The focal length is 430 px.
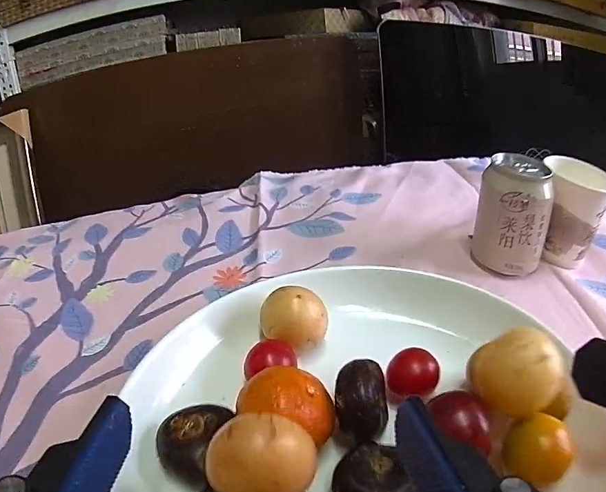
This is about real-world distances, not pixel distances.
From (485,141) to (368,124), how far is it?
1.047ft

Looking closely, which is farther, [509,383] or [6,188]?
[6,188]

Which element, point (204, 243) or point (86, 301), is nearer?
point (86, 301)

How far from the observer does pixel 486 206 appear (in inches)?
12.74

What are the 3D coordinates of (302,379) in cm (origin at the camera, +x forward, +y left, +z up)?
(18.6, 0.0, -6.0)

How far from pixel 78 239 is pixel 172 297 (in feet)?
0.528

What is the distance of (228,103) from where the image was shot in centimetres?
96.9

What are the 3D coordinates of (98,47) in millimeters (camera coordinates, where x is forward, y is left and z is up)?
(882, 485, 508)

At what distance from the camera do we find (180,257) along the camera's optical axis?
1.181 ft

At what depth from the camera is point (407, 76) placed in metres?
0.945

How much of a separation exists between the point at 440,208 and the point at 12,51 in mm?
1048

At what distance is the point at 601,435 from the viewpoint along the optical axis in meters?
0.161

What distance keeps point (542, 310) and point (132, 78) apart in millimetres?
951

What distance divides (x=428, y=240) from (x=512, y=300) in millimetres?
102

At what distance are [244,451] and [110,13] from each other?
102.8cm

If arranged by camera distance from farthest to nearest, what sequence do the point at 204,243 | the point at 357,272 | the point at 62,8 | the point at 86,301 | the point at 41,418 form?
the point at 62,8
the point at 204,243
the point at 86,301
the point at 357,272
the point at 41,418

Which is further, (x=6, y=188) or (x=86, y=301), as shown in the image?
(x=6, y=188)

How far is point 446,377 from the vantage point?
0.764 ft

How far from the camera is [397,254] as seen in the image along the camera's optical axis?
359mm

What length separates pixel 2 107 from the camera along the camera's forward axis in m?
0.831

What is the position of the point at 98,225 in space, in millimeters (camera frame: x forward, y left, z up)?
(421, 219, 27)

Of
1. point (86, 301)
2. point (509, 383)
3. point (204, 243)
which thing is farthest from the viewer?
point (204, 243)

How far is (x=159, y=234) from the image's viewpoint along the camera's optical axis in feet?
1.281
